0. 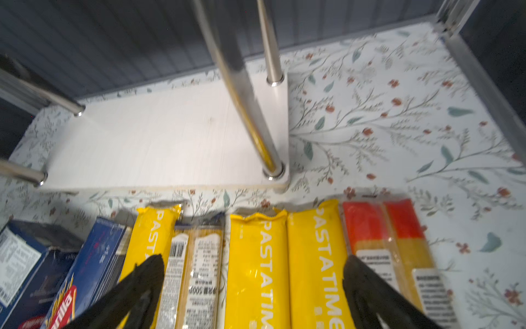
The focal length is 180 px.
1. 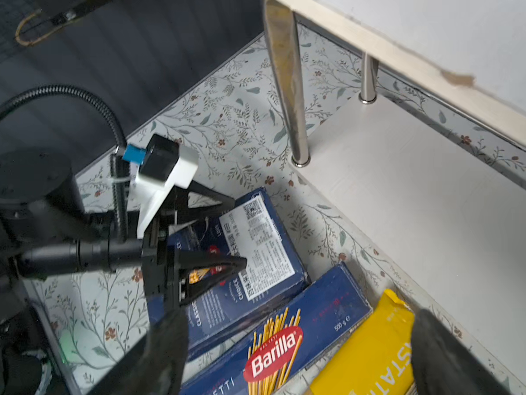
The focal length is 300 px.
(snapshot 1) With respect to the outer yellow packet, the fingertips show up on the left side of the frame.
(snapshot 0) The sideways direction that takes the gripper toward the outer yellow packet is left.
